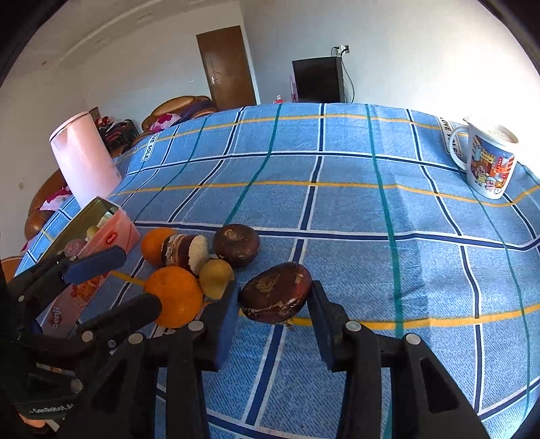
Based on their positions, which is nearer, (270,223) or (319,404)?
(319,404)

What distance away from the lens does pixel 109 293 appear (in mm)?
161

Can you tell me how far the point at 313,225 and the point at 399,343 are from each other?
13.0 centimetres

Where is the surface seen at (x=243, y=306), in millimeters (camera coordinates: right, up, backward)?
(-16, -39, -106)

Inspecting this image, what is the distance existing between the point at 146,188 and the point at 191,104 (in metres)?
3.501

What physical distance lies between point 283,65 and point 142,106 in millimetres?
2806

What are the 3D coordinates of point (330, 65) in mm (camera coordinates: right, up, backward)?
(410, 1182, -1069)

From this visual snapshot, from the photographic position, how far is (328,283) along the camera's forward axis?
0.458 ft

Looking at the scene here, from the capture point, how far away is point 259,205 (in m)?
0.219

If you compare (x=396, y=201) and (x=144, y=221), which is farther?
(x=144, y=221)

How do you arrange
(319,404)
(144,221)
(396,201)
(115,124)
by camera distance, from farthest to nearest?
(115,124), (144,221), (396,201), (319,404)

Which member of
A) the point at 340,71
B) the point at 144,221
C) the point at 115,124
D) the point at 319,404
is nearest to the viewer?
the point at 319,404

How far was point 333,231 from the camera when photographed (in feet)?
0.572

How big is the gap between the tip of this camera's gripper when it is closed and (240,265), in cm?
3.8

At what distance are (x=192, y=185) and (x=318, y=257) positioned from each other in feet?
0.704

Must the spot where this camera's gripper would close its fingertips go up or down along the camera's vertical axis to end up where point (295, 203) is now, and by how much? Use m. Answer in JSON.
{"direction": "up", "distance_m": 0.067}

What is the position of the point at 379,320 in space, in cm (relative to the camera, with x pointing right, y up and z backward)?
(6.8, -5.6, -11.1)

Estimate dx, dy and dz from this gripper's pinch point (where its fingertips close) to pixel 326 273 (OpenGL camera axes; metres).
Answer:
(0.038, 0.007, -0.016)

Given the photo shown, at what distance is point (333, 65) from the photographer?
41.04 inches

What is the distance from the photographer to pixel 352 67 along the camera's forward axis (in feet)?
3.514

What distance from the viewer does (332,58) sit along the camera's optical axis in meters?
1.007

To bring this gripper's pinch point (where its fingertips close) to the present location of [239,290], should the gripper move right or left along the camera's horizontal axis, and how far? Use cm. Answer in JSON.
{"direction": "left", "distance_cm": 2.0}

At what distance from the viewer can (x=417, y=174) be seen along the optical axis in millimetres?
219

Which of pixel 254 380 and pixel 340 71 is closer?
pixel 254 380

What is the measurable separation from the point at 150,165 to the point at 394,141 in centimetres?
46.8

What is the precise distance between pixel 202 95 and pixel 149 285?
4349 mm

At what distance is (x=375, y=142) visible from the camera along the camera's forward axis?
26.1 centimetres
